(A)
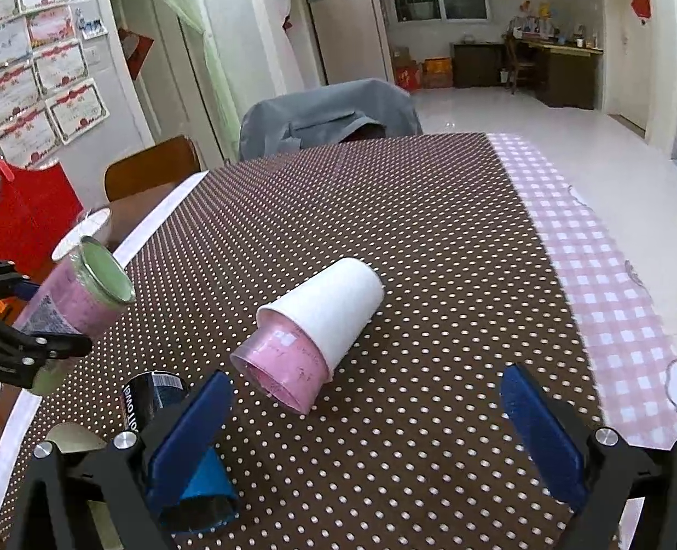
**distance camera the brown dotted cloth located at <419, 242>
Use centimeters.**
Roughly 36.6 centimeters.

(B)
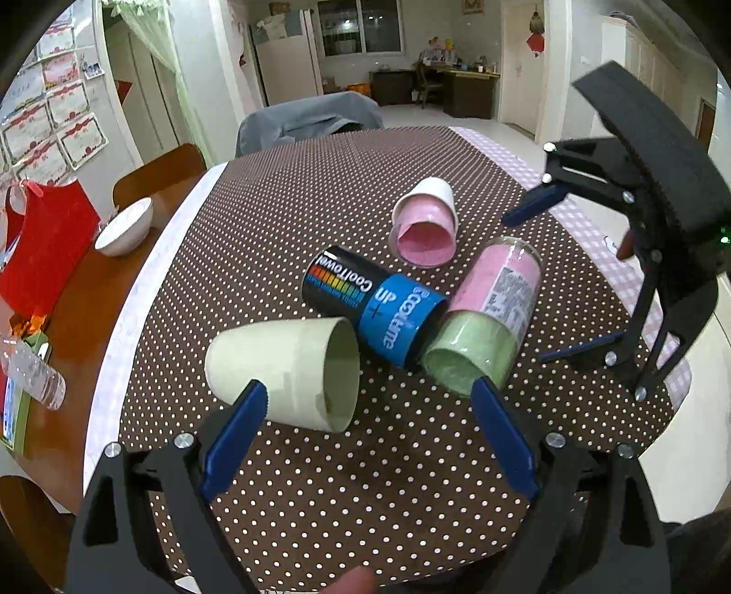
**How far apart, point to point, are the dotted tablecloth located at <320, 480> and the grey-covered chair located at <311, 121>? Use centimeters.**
Roughly 97.4 centimeters.

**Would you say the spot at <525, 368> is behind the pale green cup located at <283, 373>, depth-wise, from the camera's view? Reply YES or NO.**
YES.

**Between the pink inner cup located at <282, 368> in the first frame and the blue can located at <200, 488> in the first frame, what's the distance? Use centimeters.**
Roughly 9.4 centimeters.

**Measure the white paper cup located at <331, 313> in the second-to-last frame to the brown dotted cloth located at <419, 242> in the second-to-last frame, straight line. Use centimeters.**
Roughly 16.7 centimeters.

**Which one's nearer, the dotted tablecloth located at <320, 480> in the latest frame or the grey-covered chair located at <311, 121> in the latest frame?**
The dotted tablecloth.

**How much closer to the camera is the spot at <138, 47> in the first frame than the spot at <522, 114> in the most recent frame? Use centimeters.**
115.1 centimeters.

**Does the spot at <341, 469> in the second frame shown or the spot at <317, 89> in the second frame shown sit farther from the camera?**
The spot at <317, 89> in the second frame shown.

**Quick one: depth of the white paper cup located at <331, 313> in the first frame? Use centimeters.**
Roughly 24.4 centimeters.

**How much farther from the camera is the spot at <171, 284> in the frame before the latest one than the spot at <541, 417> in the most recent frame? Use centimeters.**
22.7 centimeters.

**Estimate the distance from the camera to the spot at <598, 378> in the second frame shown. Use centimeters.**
Roughly 19.5 centimeters.

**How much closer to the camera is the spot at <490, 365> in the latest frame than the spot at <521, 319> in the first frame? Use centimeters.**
9.3 centimeters.

